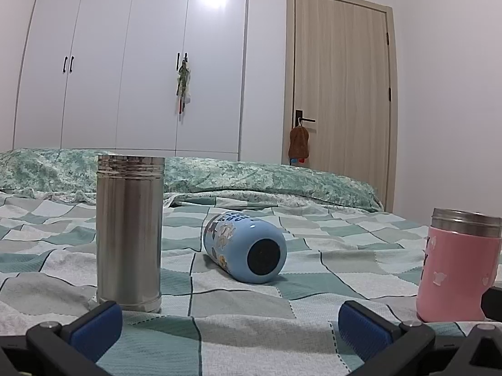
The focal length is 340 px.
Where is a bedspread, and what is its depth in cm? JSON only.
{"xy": [5, 262], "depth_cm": 37.4}
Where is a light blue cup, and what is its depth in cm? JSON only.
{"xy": [245, 248], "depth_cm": 40.9}
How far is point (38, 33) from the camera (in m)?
2.11
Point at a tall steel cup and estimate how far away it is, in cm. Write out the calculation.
Pixel: (129, 232)
Edge pixels: (96, 231), (162, 233)
Size in pixels = sqrt((162 - 96)^2 + (233 - 231)^2) = 66 px
Physical size ≈ 6.1 cm
Distance = focal length * physical size / size in pixels = 340 * 6.1 / 66 = 31.4 cm
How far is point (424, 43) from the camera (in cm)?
200.3
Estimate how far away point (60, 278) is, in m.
0.37
